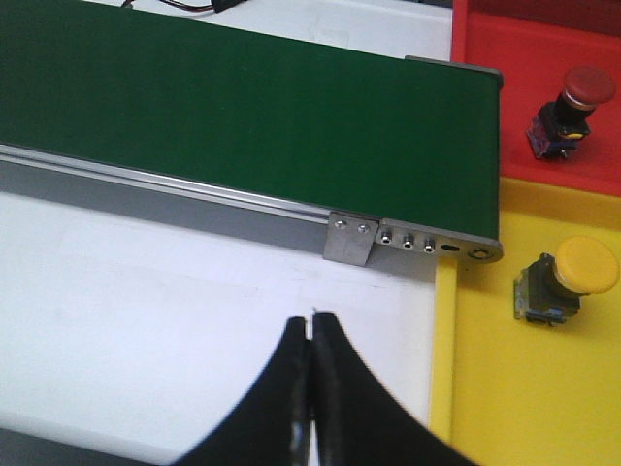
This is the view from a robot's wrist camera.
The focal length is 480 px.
Suppose the picture is rotated 360 degrees. Which side of the gripper would the yellow button @ (568, 278) then be on, left or right?
Right.
The yellow tray @ (524, 389) should sit in the middle of the final image. Adding canvas is not allowed, only trimming: which side, left or right?
Left.
If you had to point to where the yellow button @ (568, 278) isn't, would you point left or right of centre?
Left.
